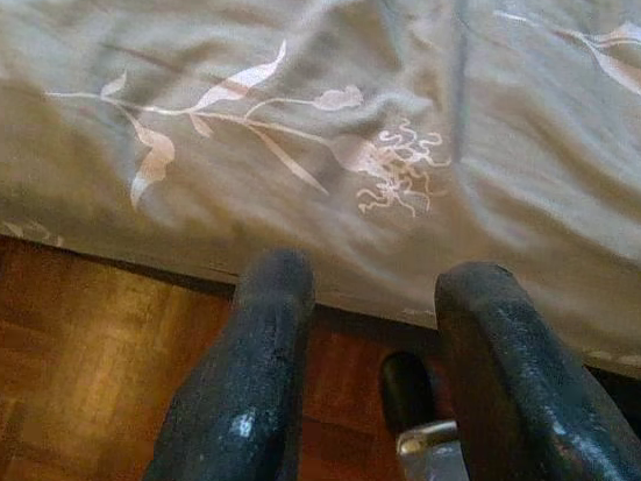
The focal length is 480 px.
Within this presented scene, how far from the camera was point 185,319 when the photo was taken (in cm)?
72.4

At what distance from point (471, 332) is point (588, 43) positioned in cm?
25.1

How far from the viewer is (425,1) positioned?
27.3cm

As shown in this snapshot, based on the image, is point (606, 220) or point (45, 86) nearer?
point (606, 220)

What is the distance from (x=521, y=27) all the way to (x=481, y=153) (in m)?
0.080

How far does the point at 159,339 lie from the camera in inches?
28.54

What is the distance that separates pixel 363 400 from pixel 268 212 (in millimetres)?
487

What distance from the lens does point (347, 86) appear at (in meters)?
0.268

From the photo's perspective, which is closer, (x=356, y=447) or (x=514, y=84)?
(x=514, y=84)

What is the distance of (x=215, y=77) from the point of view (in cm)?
27.6

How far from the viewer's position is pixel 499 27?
0.866 feet

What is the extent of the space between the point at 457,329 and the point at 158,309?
2.319ft

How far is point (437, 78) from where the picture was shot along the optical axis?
0.262 meters

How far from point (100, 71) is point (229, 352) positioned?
274 mm

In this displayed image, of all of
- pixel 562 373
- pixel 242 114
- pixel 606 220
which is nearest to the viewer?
pixel 562 373

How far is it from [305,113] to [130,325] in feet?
1.915

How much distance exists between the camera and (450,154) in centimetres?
25.3

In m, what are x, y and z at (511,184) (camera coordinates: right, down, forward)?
(0.102, -0.030, 0.245)

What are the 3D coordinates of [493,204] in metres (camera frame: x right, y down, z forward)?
(0.093, -0.019, 0.247)

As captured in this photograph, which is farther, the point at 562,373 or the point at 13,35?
the point at 13,35

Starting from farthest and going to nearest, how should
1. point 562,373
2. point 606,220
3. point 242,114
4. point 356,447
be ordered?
point 356,447
point 242,114
point 606,220
point 562,373

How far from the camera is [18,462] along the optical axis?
720 millimetres

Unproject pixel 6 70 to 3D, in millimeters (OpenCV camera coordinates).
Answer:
(-189, -102, 291)
